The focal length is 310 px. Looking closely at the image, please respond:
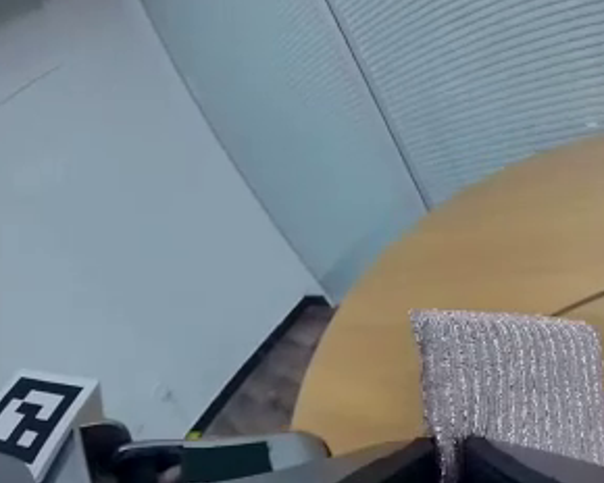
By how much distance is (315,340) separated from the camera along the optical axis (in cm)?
190.4

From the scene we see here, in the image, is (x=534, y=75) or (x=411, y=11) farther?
(x=411, y=11)

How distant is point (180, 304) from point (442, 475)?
6.543ft

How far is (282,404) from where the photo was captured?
1.61 meters

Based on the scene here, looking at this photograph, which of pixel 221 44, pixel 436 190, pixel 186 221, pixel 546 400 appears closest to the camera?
pixel 546 400

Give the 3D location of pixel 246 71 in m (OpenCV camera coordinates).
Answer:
(-0.266, -0.699, 1.360)

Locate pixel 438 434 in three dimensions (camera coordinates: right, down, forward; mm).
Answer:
(44, 70, 93)

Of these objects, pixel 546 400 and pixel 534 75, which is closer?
pixel 546 400

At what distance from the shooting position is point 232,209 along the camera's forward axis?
6.421 ft

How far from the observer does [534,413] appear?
8.4 cm

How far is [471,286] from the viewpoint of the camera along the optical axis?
0.35m

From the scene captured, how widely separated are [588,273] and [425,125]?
0.77 metres

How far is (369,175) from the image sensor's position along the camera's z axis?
47.35 inches

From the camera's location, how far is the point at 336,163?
1300 mm

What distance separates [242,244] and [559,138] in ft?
5.63

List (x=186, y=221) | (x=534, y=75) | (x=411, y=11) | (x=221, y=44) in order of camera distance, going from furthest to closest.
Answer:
(x=186, y=221) → (x=221, y=44) → (x=411, y=11) → (x=534, y=75)

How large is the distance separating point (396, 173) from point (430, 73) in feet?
1.25

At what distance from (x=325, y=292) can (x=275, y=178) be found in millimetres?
833

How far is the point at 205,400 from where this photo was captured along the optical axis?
1975 mm

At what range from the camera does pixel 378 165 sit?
1.14 meters

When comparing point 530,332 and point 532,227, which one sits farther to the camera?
point 532,227

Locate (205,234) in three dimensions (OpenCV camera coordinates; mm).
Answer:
(-548, -46, 1926)

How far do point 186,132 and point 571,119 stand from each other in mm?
1810
